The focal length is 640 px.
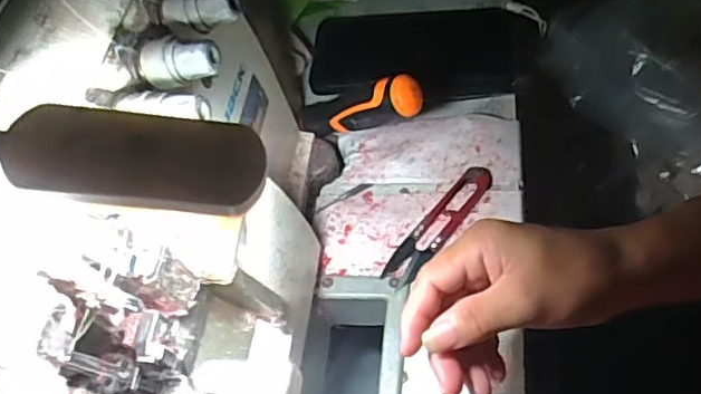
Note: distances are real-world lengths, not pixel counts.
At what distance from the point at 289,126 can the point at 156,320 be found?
0.22 meters

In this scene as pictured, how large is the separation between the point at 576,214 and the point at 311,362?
33.4 cm

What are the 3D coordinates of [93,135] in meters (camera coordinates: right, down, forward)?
(-0.080, -0.020, 0.211)

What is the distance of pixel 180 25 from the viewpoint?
1.014 ft

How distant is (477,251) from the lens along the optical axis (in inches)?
12.03

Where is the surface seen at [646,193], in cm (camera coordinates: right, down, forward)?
(29.0, -0.3, 59.7)

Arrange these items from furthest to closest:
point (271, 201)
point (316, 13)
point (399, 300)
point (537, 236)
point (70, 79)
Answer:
point (316, 13), point (399, 300), point (271, 201), point (537, 236), point (70, 79)

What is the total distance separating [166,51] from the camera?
0.29 metres

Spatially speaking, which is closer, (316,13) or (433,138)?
(433,138)

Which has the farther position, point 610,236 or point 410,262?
point 410,262

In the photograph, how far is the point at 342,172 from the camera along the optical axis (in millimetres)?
482

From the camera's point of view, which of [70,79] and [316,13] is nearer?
[70,79]

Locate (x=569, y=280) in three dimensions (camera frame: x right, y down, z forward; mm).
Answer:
(102, 39, 288)

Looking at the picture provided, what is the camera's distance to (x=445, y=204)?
1.452 ft

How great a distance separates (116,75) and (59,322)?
4.26 inches

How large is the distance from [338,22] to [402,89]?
0.597ft

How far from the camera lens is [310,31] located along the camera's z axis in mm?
580

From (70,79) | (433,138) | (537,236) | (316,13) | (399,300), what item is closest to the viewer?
(70,79)

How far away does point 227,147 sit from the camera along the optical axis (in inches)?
8.50

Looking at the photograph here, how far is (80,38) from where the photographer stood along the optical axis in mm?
278

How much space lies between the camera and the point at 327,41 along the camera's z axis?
0.59 m

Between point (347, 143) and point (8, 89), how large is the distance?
0.895ft

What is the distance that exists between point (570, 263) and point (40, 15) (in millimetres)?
251
